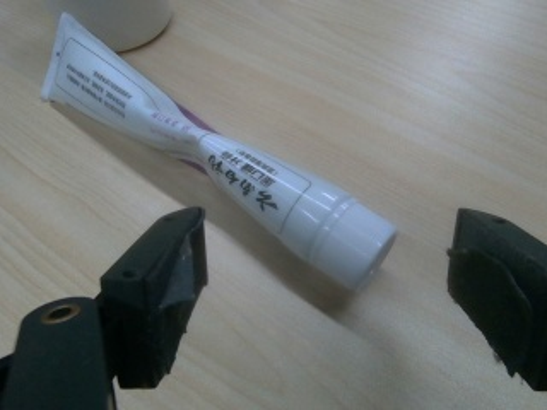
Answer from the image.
Looking at this photo, would you say the spot at (470, 228) is nearer to the camera than the spot at (361, 296)? (yes/no)
Answer: Yes.
Work out how far the spot at (452, 154) is from the spot at (435, 364). Don't use digits.
Answer: Ten centimetres.
Is the spot at (170, 287) set back farther from the camera than the spot at (452, 154)? (yes/no)
Answer: No.
Can you estimate how far the spot at (170, 287) is from the spot at (301, 364)? Don't use digits.
Answer: Eight centimetres.
From the camera's point of view, is the spot at (291, 99) or the spot at (435, 364) farther away?
Answer: The spot at (291, 99).
How far into the scene is the spot at (301, 364), counting from the camera? Don't use digits.
Answer: Thirteen centimetres.
how far the spot at (361, 296) from the spot at (291, 99)
Don't use digits.
Answer: Eleven centimetres.
